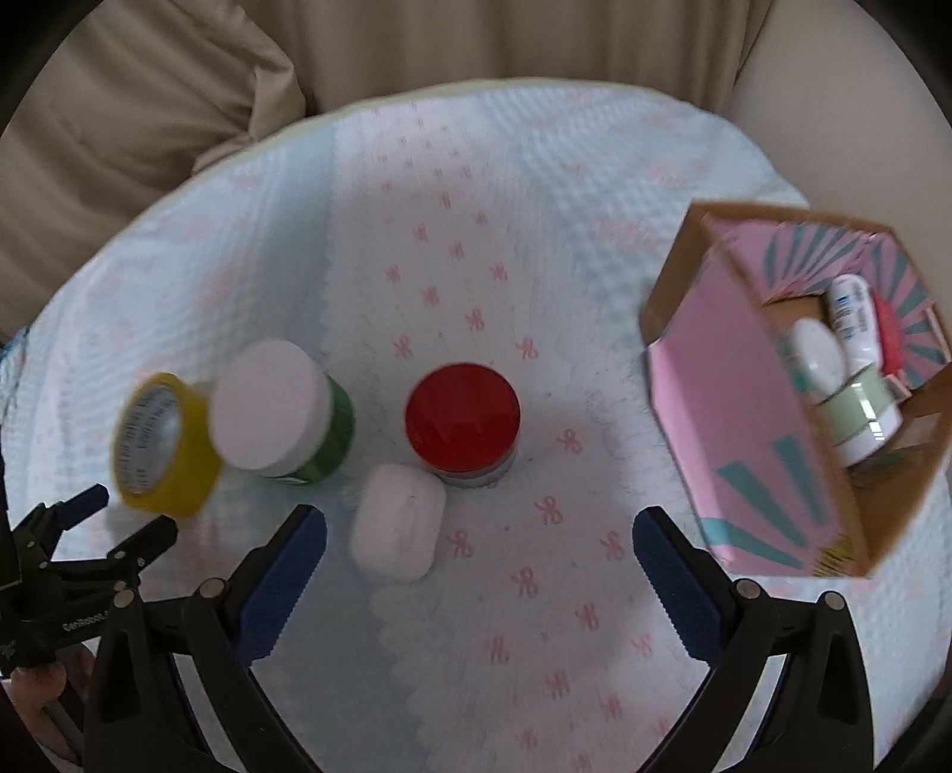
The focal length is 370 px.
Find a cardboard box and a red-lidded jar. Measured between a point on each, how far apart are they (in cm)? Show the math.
Cardboard box: at (778, 505), depth ≈ 10.7 cm
Red-lidded jar: at (464, 414), depth ≈ 16.1 cm
Difference across the image ≈ 13.4 cm
Depth difference = 16.1 - 10.7 = 5.4 cm
Total distance = √(difference across the image² + depth difference²) = √(13.4² + 5.4²) = 14.4 cm
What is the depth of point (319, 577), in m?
0.17
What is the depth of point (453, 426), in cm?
15.9
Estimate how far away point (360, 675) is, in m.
0.14
